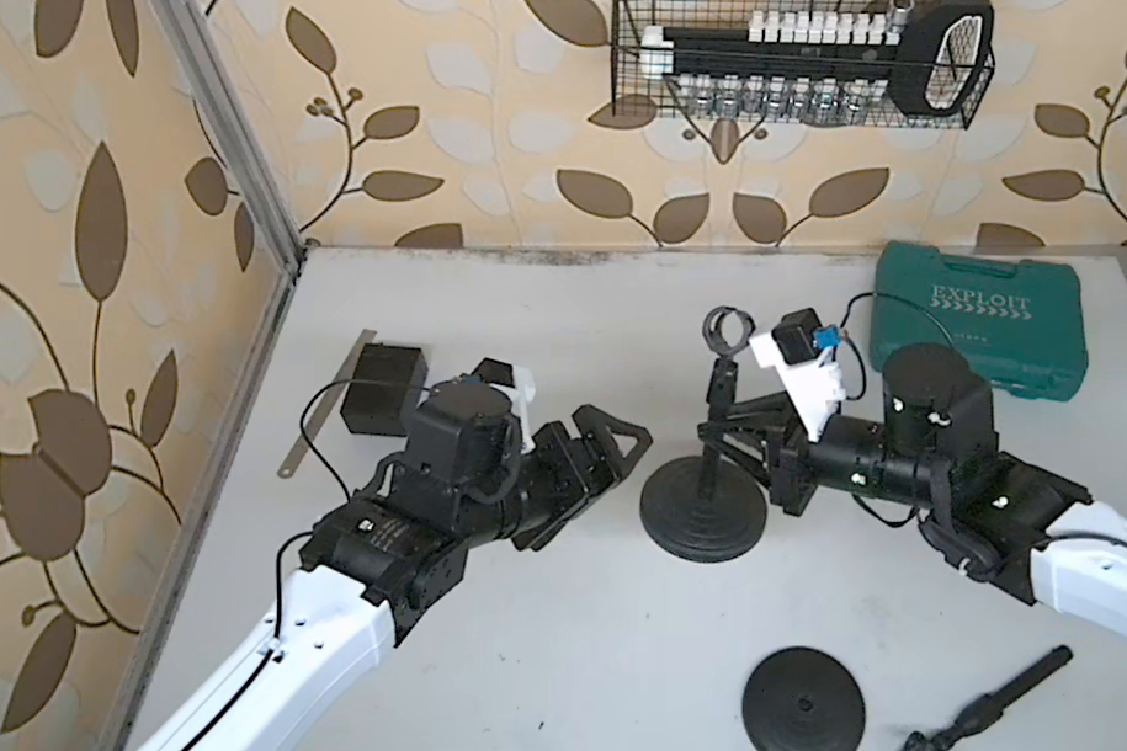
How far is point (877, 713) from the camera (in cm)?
84.7
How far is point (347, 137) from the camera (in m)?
1.124
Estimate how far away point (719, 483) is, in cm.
78.7
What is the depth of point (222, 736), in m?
0.453
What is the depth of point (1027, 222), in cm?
122.7
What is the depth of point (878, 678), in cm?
86.7
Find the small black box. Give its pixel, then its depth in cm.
(383, 373), 106.1 cm
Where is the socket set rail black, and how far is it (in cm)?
(777, 64), 86.0 cm
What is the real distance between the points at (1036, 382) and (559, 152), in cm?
63.7
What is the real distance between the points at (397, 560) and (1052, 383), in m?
0.791
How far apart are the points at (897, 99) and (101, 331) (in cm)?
80.3
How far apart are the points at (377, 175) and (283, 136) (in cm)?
11.9
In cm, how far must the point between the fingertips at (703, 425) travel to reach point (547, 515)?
14.9
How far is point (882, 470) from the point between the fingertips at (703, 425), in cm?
15.4
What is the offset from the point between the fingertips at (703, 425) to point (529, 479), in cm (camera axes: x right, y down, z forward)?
-13.2, 3.3, -7.4
